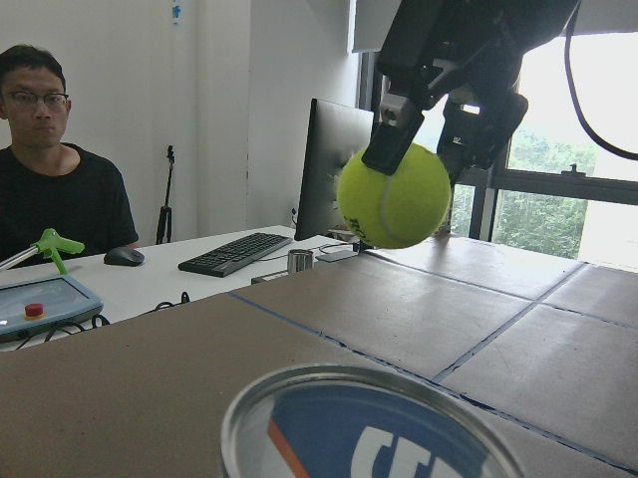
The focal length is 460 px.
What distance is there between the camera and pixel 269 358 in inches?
23.29

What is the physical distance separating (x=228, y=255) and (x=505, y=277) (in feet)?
2.42

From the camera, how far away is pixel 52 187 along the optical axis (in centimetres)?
133.6

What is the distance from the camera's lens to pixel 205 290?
1.09 m

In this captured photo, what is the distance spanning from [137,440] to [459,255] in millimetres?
895

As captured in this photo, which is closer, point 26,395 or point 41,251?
point 26,395

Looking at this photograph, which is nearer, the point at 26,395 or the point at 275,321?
the point at 26,395

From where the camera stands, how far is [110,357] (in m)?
0.57

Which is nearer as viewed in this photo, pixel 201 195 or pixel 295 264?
pixel 295 264

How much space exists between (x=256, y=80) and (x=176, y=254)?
4.351 feet

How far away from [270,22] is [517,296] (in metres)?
2.03

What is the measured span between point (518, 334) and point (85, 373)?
59.9cm

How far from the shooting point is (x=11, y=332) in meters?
0.79

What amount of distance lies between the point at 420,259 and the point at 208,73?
1864 mm

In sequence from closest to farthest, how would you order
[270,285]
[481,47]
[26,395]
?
[481,47] < [26,395] < [270,285]

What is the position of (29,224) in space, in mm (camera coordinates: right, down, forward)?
(-813, -48, 1297)

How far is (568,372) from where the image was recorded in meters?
0.59

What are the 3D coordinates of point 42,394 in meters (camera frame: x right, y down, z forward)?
(-0.291, 0.161, 0.485)

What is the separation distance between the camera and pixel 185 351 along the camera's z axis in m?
0.60

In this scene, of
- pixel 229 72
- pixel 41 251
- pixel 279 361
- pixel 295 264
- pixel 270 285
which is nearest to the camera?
pixel 279 361

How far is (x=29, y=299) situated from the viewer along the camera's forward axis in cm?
92.0

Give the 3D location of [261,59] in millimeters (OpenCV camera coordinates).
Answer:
(-295, -934, 2371)

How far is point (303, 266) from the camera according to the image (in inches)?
39.49
